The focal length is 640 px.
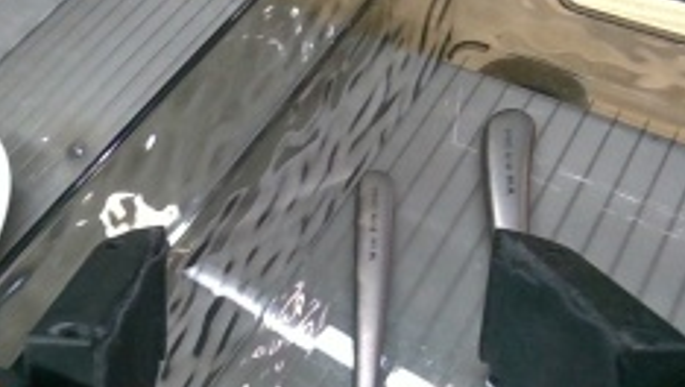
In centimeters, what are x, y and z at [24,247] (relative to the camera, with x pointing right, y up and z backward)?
(-7.6, -1.3, -14.3)

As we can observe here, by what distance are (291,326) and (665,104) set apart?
15.6 centimetres

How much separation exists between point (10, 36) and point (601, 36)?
25.9 cm

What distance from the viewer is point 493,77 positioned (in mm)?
268

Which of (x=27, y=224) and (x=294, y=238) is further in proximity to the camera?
(x=27, y=224)

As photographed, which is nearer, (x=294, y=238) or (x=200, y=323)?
(x=200, y=323)

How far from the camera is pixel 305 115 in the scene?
0.585 ft

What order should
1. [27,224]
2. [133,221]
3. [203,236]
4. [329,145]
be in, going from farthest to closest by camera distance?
[27,224]
[329,145]
[133,221]
[203,236]

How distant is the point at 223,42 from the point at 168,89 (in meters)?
0.023

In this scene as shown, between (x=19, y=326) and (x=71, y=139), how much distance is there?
0.126 metres

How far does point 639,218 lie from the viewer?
0.228 metres

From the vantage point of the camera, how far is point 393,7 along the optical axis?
202 millimetres

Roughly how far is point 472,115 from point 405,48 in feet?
0.147

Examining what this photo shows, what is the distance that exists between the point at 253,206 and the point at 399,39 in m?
0.084

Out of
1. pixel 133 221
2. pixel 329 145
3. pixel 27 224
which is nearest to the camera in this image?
pixel 133 221

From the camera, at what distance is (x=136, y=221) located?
0.589 ft

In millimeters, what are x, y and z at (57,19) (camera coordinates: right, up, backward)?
(-140, 86, -301)

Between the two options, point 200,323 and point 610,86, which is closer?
point 200,323

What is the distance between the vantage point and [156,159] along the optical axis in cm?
17.6

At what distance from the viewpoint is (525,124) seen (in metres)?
0.248

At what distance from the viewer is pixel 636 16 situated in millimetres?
235

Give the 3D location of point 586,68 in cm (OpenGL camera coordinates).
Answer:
(9.0, 4.6, -25.2)

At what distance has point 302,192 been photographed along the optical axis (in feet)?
0.658
